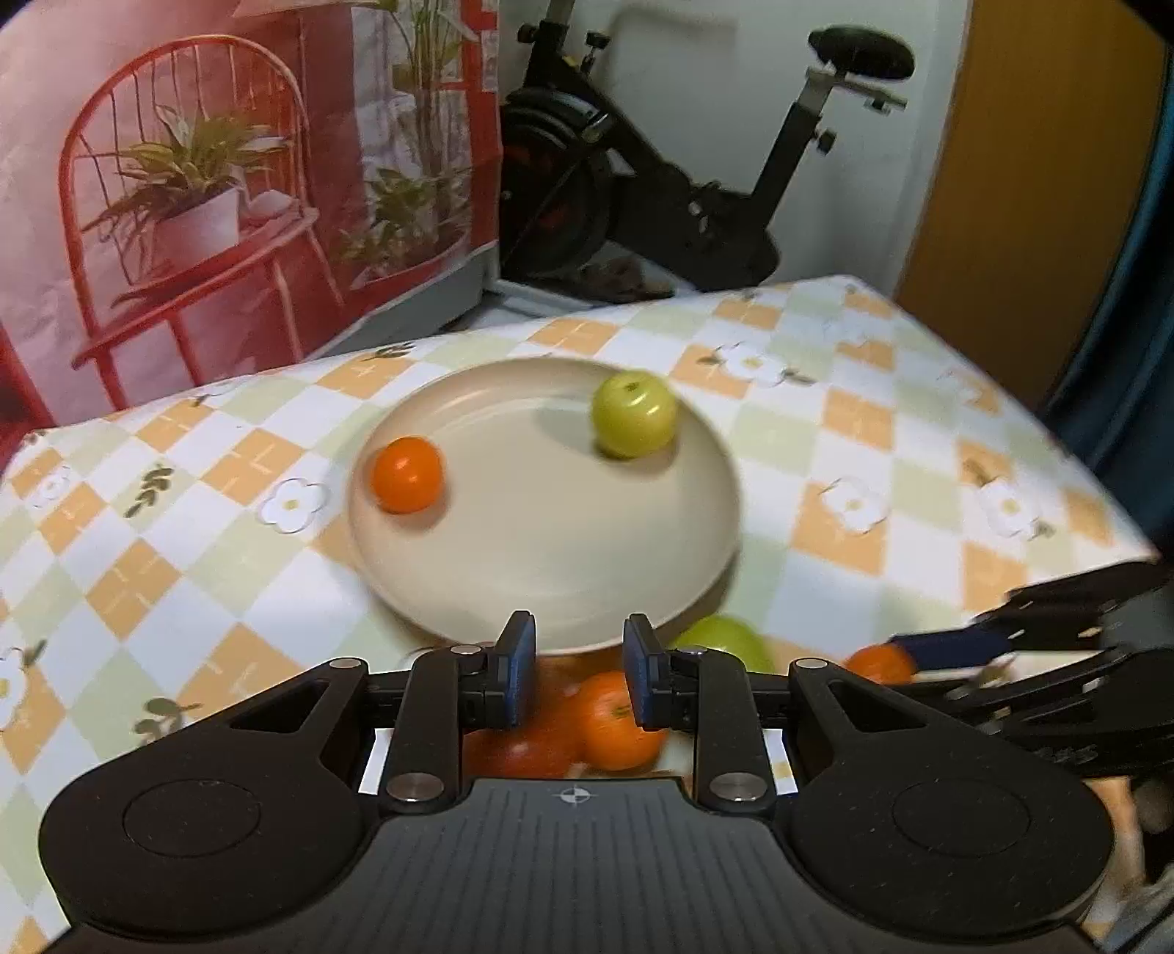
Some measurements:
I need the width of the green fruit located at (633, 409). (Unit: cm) 4.5 cm.
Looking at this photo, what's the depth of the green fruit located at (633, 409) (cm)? 28.5 cm.
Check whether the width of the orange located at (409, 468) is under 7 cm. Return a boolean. True
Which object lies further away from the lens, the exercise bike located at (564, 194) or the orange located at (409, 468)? The exercise bike.
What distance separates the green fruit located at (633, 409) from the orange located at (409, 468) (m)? 0.118 m.
